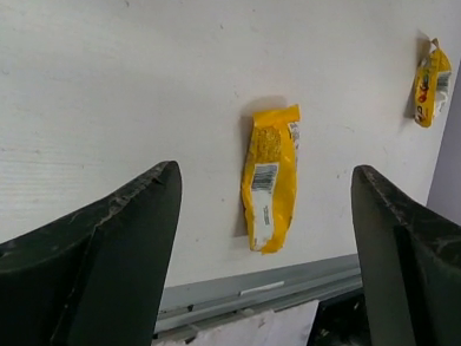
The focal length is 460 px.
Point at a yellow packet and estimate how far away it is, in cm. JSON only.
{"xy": [270, 178], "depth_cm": 39.8}
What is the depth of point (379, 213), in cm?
10.5
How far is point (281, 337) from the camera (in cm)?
49.4
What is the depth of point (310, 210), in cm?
49.7
